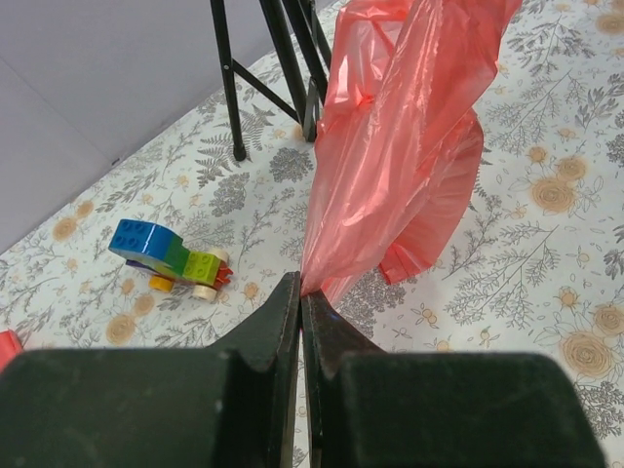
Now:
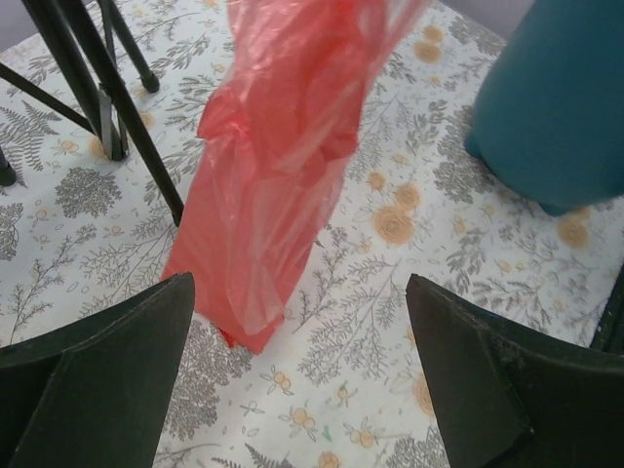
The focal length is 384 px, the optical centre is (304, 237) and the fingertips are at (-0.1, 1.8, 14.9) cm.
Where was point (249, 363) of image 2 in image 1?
[402, 298]
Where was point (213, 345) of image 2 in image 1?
[374, 281]
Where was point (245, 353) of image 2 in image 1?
[399, 290]
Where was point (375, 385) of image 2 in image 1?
[519, 334]
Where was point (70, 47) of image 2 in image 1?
[290, 52]
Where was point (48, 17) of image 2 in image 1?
[279, 29]
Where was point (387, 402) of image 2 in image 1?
[529, 350]
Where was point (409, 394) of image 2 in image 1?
[554, 348]
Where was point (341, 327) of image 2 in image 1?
[488, 280]
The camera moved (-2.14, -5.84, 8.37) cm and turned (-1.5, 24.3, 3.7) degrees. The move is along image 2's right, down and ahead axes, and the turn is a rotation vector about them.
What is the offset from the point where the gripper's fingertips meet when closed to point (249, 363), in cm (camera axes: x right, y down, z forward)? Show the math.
In image 1: (402, 298)
Lens distortion: small
Corrected for the turn = (402, 298) rotated by (1.5, -24.3, -3.7) degrees = (240, 286)
Parallax in y = 286 - 363 = -77 px
Pixels from centre = 286 - 237 = 49 px
Depth = (focal length × move down - pixels from centre × move ahead) / parallax = (384 × (-5.84) - 49 × 8.37) / (-77) = (-2242.56 - 410.13) / (-77) = -2652.69 / (-77) = 34.5 cm
Right of the camera = (x - centre x) × depth / focal length = (249 - 304) × 34.5 / 384 = -4.9 cm
Down from the camera = (y - centre y) × depth / focal length = (363 - 237) × 34.5 / 384 = 11.3 cm
Offset = (right, down, depth) - fingertips = (-4.9, 11.3, 34.5) - (-0.1, 1.8, 14.9) = (-4.8, 9.5, 19.6) cm
If I closed now, would that point be between the fingertips? no
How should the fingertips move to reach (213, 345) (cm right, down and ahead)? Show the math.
In image 1: (374, 281)
Lens distortion: small
Corrected for the turn = (374, 281) rotated by (1.5, -24.3, -3.7) degrees = (211, 272)
Parallax in y = 272 - 345 = -73 px
Pixels from centre = 272 - 237 = 35 px
Depth = (focal length × move down - pixels from centre × move ahead) / parallax = (384 × (-5.84) - 35 × 8.37) / (-73) = (-2242.56 - 292.95) / (-73) = -2535.51 / (-73) = 34.7 cm
Right of the camera = (x - centre x) × depth / focal length = (213 - 304) × 34.7 / 384 = -8.2 cm
Down from the camera = (y - centre y) × depth / focal length = (345 - 237) × 34.7 / 384 = 9.8 cm
Offset = (right, down, depth) - fingertips = (-8.2, 9.8, 34.7) - (-0.1, 1.8, 14.9) = (-8.1, 8.0, 19.8) cm
If I closed now, would that point be between the fingertips? no
